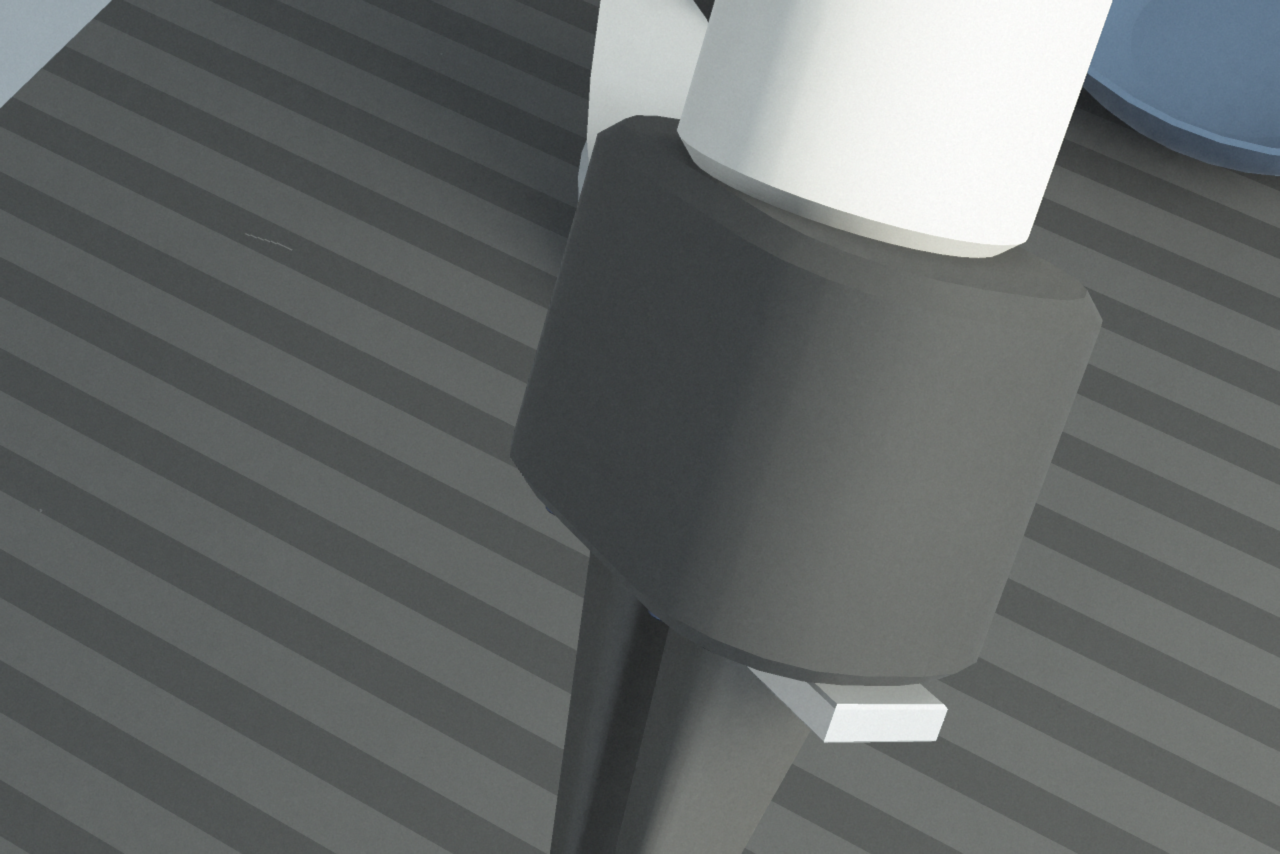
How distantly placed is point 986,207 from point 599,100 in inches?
12.21

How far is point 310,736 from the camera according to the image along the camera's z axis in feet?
1.853

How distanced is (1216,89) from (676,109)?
0.817 ft

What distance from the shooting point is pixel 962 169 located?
0.859ft

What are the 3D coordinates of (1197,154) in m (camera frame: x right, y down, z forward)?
(0.184, -0.090, 0.655)

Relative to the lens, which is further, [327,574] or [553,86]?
[553,86]

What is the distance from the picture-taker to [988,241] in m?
0.270

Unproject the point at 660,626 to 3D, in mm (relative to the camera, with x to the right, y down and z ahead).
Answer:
(3, 31, 312)

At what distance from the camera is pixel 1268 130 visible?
0.701 metres

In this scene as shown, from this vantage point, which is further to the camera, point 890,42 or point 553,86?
point 553,86

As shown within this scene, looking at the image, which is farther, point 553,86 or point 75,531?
point 553,86

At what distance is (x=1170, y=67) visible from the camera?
2.352 feet

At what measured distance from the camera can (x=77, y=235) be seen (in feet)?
2.179

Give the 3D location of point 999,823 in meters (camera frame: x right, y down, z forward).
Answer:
(0.101, 0.111, 0.556)

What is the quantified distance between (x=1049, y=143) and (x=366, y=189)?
437 mm

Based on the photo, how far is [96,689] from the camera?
57.1 centimetres

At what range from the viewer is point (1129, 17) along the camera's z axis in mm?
730

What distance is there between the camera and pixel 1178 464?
0.625m

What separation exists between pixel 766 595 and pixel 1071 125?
48.1 cm

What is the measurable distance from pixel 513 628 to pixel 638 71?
0.546ft

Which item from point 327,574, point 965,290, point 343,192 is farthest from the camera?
point 343,192

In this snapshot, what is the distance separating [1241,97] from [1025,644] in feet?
0.793

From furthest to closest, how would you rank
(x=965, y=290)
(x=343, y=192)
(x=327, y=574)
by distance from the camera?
1. (x=343, y=192)
2. (x=327, y=574)
3. (x=965, y=290)
